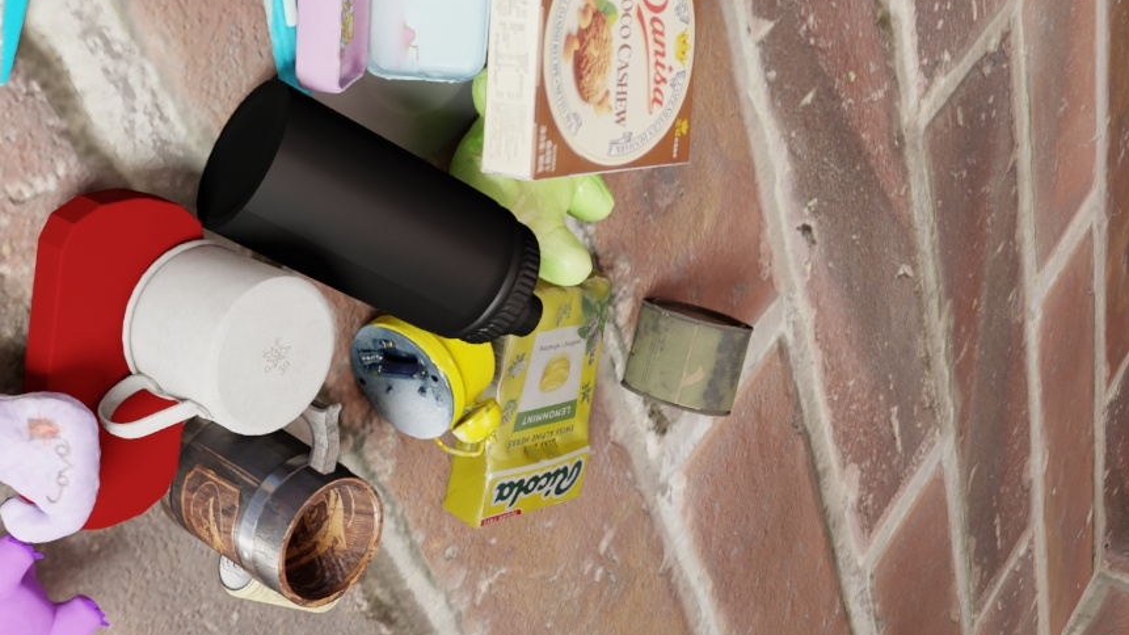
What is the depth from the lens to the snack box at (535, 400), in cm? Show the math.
Edge pixels: (540, 285), (509, 516)
Actual span parallel to the image plane ≈ 17.0 cm
Span in pixels = √((540 - 509)² + (516 - 285)²) = 233 px
Focal length ≈ 1200 px
Distance = focal length · actual span / span in pixels = 1200 · 17.0 / 233 = 87.6 cm
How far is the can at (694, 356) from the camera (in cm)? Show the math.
Edge pixels: (630, 344), (741, 372)
Actual span parallel to the image plane ≈ 9.2 cm
Span in pixels = √((741 - 630)² + (372 - 344)²) = 114 px
Distance = focal length · actual span / span in pixels = 1200 · 9.2 / 114 = 96.8 cm
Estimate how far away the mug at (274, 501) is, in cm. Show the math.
Edge pixels: (182, 439), (372, 561)
Actual span parallel to the image plane ≈ 12.6 cm
Span in pixels = √((372 - 182)² + (561 - 439)²) = 226 px
Distance = focal length · actual span / span in pixels = 1200 · 12.6 / 226 = 66.9 cm
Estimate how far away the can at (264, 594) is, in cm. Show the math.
Edge pixels: (219, 566), (333, 608)
Actual span parallel to the image plane ≈ 7.5 cm
Span in pixels = √((333 - 219)² + (608 - 566)²) = 121 px
Distance = focal length · actual span / span in pixels = 1200 · 7.5 / 121 = 74.4 cm
